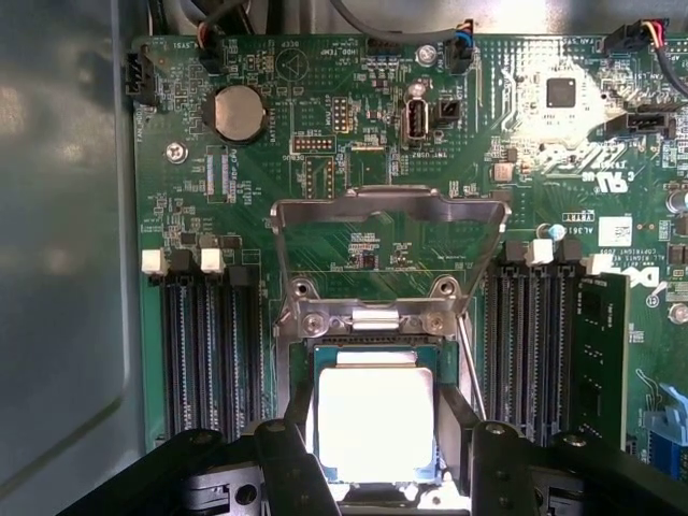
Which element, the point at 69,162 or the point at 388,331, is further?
the point at 388,331

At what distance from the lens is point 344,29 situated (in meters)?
0.170

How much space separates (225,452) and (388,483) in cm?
9.0

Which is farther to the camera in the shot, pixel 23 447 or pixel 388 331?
pixel 388 331

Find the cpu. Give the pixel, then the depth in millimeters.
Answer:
(376,414), 156 millimeters

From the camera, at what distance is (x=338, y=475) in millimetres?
156

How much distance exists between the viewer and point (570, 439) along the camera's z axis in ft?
0.312

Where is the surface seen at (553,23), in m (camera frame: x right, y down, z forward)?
(0.086, -0.099, 0.172)

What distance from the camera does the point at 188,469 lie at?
8.7cm

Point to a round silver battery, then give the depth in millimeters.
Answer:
(239, 112), 155 millimeters

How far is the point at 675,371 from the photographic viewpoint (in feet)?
0.552

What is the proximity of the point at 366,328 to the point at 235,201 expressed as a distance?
0.069m

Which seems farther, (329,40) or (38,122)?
(329,40)

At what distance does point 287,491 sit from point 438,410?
88mm

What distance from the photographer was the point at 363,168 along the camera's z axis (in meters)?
0.162

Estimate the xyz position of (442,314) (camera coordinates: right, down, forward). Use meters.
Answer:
(0.037, 0.019, 0.159)

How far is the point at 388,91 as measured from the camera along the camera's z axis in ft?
0.525

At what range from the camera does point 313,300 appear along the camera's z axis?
147 millimetres

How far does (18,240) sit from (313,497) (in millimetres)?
95
